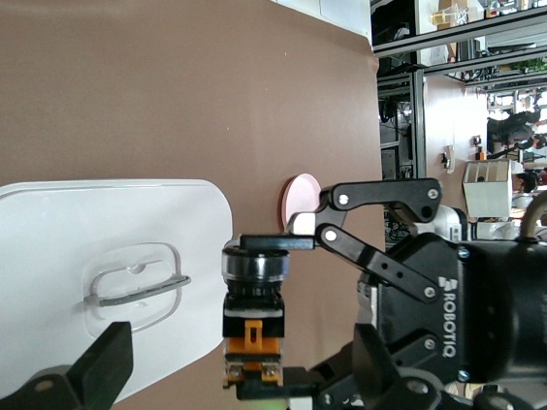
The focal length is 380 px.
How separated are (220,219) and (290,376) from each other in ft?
1.161

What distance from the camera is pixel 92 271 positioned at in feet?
1.224

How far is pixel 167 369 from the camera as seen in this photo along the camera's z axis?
1.489ft

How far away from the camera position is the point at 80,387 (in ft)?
0.367

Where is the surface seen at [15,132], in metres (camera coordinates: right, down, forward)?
(-0.314, -0.088, 0.445)

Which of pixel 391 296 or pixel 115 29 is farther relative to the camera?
pixel 115 29

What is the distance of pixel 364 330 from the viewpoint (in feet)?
0.465

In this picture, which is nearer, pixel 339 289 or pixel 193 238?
pixel 193 238

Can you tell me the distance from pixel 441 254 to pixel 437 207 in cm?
2.9

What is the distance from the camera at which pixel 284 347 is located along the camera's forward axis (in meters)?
0.931

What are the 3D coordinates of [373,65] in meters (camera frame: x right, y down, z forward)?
(0.369, -0.515, 1.384)

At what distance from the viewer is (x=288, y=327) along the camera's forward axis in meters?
0.947

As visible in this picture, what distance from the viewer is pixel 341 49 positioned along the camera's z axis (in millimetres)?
1162

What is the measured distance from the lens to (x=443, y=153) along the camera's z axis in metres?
2.368

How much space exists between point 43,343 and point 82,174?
25.1 centimetres

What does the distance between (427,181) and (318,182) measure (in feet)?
2.820

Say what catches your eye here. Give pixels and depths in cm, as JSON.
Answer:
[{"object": "switch", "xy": [254, 316], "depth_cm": 16.3}]

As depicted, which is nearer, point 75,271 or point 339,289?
point 75,271
